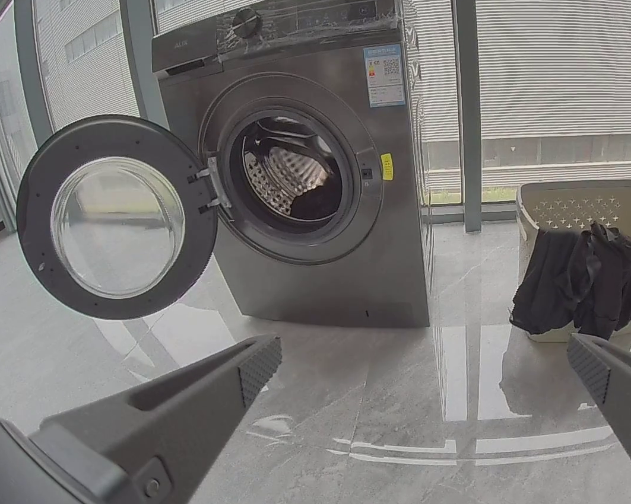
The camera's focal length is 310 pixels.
(1) does the point at (464,29) sit closer to the lens than the basket @ (600,209) does
Answer yes or no.
Solution: no
(2) does the point at (429,328) sit closer to the lens than the point at (396,23) does
Answer yes or no.
Solution: no
(3) does the point at (468,155) sit closer to the lens than the point at (344,175) does
Answer yes or no.
Solution: no
(4) distance from camera to the point at (362,248)? Roughly is fine.
Solution: roughly 28 inches
